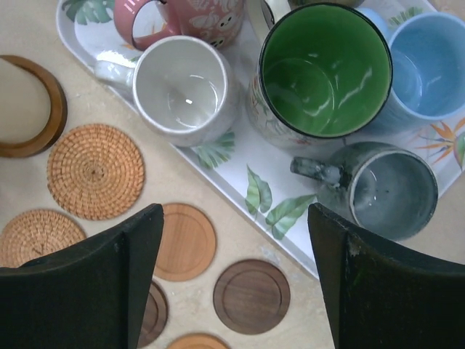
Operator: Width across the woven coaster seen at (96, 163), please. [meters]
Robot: 0.107 meters
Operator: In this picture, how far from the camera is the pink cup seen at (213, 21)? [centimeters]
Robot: 24.5 centimeters
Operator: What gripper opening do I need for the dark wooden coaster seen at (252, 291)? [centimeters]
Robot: 8.9 centimeters
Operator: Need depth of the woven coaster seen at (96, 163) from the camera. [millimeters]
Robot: 316 millimeters
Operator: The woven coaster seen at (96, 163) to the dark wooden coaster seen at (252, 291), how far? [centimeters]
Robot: 22.9 centimeters
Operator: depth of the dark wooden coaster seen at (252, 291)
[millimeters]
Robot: 330 millimeters
